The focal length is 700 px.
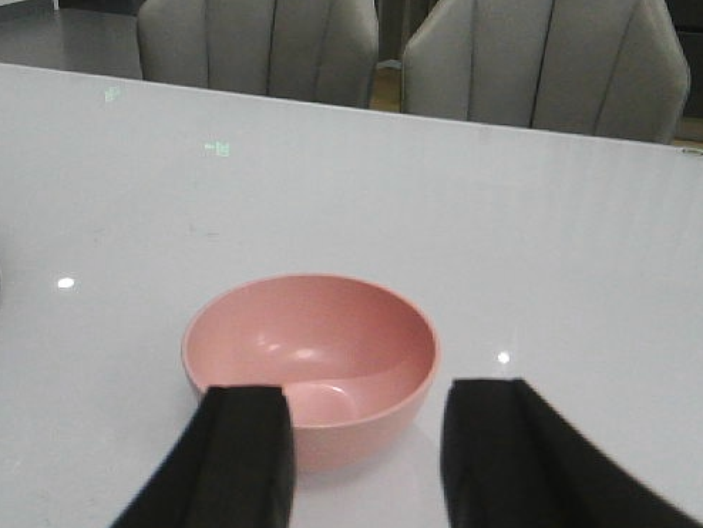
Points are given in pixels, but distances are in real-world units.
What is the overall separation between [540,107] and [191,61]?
2.249ft

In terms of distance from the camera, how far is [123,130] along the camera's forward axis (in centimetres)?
79.9

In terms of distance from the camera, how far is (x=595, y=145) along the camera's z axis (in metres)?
0.834

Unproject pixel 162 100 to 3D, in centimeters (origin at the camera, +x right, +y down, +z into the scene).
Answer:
(-24.4, -21.2, 90.5)

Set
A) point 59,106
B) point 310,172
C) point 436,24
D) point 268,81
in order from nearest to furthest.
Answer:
point 310,172, point 59,106, point 436,24, point 268,81

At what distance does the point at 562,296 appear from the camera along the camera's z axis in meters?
0.534

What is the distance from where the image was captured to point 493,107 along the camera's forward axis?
1.306 m

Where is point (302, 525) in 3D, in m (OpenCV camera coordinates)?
(-0.023, 0.124, 0.339)

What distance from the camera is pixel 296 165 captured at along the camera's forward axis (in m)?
0.736

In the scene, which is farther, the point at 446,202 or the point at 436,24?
the point at 436,24

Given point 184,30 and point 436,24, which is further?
point 184,30

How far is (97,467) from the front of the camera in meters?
0.365

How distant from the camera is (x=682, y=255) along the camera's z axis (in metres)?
0.605

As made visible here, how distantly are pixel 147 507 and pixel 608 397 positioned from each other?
0.396 metres

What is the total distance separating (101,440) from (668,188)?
60.5cm

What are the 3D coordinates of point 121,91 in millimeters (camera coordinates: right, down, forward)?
(-305, -228, 926)

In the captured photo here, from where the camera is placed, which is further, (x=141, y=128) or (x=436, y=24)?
(x=436, y=24)

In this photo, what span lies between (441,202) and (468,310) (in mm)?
187

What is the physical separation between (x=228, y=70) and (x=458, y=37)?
47.7 centimetres

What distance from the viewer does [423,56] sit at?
1.222 metres

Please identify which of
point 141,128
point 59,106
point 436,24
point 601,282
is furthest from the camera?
point 436,24

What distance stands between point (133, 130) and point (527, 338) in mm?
528

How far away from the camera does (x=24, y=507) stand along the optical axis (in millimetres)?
341
